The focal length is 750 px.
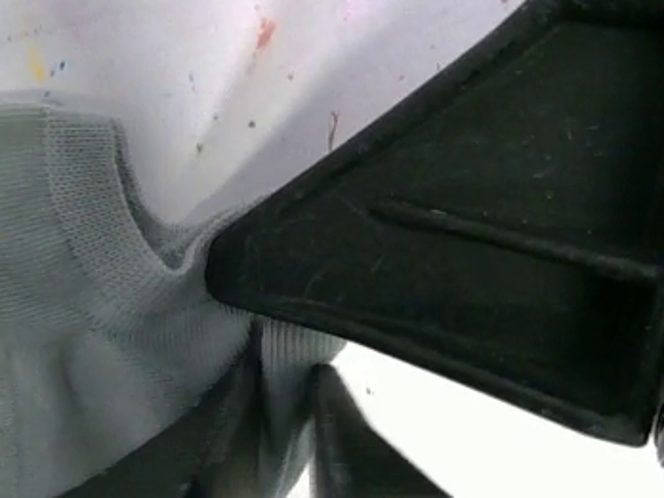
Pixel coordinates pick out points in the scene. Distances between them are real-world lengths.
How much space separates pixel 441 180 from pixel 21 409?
0.09 meters

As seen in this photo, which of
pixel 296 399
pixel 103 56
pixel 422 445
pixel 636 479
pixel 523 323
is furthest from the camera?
pixel 636 479

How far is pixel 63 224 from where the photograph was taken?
135mm

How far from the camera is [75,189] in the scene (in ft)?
0.44

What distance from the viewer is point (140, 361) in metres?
0.15

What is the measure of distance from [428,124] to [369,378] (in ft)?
0.31

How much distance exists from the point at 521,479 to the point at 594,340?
0.15 meters

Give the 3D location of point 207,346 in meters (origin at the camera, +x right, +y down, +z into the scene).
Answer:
(-0.026, 0.020, 0.154)

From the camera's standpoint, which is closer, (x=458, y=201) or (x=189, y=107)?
(x=458, y=201)

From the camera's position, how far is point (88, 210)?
13.7 centimetres

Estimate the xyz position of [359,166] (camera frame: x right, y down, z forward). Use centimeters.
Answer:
(0.5, -1.3, 12.5)

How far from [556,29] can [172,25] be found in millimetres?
73

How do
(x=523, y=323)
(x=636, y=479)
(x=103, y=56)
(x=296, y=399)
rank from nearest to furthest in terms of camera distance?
(x=523, y=323) < (x=103, y=56) < (x=296, y=399) < (x=636, y=479)

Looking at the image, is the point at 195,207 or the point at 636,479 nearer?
the point at 195,207

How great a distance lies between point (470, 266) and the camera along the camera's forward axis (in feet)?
0.39

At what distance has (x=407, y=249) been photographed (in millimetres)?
124

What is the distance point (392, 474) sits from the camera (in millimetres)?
89

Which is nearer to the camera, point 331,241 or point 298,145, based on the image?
point 331,241

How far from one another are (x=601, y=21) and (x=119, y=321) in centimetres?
9.9

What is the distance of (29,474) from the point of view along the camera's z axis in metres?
0.14

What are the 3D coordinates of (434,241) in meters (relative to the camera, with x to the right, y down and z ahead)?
(0.016, -0.001, 0.122)

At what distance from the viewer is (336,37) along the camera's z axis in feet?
0.55

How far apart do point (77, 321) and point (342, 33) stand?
0.09 m
